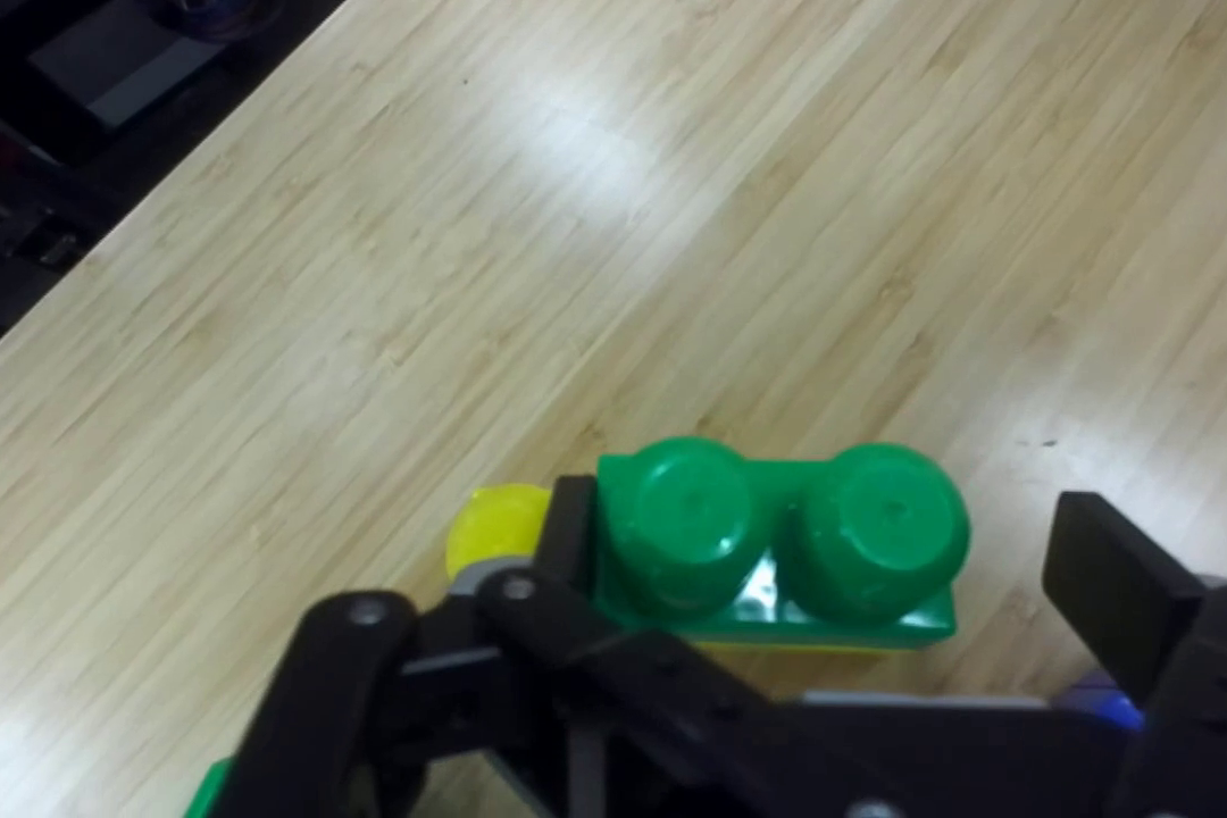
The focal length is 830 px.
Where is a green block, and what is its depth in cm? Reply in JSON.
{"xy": [762, 552], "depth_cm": 15.6}
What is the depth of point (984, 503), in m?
0.208
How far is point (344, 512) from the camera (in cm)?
22.6
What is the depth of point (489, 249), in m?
0.246
